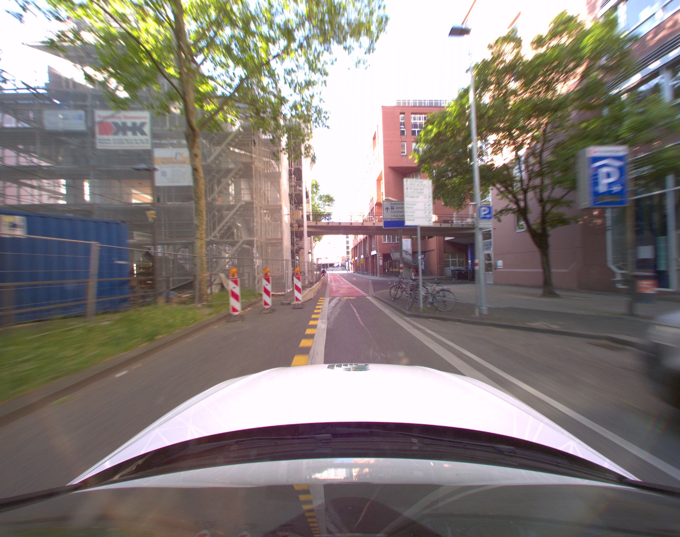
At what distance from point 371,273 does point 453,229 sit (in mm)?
23907

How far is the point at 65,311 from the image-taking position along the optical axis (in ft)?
21.1

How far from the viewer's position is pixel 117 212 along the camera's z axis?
49.6 ft

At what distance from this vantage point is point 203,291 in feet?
33.0

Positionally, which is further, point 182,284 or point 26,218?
point 182,284

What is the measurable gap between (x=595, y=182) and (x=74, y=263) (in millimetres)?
13548

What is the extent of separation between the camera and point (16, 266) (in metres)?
5.84

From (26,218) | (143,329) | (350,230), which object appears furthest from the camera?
(350,230)

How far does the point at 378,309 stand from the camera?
9.74 meters

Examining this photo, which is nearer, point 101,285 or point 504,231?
point 101,285

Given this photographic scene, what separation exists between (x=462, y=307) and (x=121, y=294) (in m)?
10.9

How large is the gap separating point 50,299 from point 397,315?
9.25 metres

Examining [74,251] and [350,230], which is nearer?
[74,251]

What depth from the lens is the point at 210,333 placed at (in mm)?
6312

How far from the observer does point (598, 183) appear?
21.3 ft

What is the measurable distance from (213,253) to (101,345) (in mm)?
9191

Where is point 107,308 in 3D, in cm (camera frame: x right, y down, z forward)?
(-657, 113, 706)

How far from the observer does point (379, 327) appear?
6.76 meters

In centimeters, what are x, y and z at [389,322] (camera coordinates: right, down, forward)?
(128, 157, 729)

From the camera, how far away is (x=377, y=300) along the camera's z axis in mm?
12435

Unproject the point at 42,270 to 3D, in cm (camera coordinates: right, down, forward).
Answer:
(-731, 9, 615)

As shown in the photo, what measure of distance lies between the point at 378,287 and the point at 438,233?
366 inches

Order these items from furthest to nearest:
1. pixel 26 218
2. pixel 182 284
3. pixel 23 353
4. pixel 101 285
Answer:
pixel 182 284, pixel 101 285, pixel 26 218, pixel 23 353
